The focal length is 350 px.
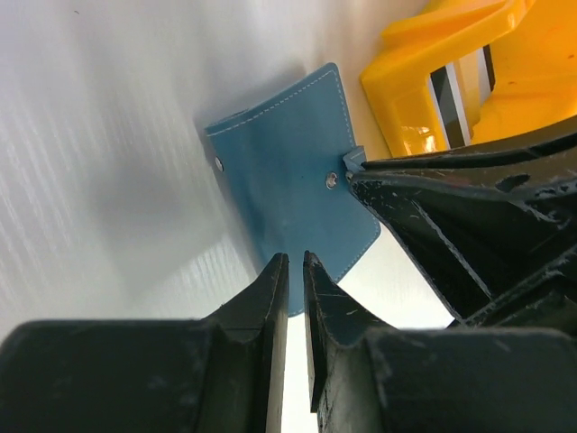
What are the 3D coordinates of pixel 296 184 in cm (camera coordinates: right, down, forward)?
(0.1, -1.5, 16.5)

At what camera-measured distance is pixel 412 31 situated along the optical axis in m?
0.192

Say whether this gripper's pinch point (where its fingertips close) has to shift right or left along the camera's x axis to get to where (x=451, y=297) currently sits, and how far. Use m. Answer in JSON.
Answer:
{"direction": "right", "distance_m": 0.065}

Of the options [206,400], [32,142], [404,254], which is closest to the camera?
[206,400]

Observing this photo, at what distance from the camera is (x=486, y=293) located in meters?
0.127

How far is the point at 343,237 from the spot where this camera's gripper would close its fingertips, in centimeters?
5.1

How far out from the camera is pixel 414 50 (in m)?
0.176

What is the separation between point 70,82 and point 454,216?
0.466ft

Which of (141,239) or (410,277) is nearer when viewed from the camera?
(141,239)

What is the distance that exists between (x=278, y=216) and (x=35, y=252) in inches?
3.65

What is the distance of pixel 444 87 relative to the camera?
0.735 feet

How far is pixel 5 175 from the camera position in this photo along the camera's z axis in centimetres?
10.8

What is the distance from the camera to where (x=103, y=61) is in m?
0.120

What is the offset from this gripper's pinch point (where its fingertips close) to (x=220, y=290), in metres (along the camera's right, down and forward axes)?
(-0.036, 0.016, 0.019)

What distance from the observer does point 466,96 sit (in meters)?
0.244

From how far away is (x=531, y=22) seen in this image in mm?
263

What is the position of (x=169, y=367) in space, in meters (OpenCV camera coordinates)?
(-0.011, 0.014, 0.032)

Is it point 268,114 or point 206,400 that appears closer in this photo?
point 206,400

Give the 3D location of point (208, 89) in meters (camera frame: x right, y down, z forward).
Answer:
(-0.035, -0.053, 0.147)

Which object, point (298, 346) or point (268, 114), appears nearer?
point (268, 114)

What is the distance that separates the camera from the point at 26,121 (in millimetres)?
109

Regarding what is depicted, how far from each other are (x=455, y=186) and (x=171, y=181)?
0.108 meters

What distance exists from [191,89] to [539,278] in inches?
5.57

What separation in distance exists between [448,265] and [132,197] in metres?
0.132

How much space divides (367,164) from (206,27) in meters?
0.092

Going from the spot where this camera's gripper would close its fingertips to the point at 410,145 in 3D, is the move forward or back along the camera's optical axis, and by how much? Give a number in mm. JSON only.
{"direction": "forward", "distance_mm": 45}

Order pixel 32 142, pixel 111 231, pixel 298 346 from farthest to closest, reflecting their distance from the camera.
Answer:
pixel 298 346, pixel 111 231, pixel 32 142
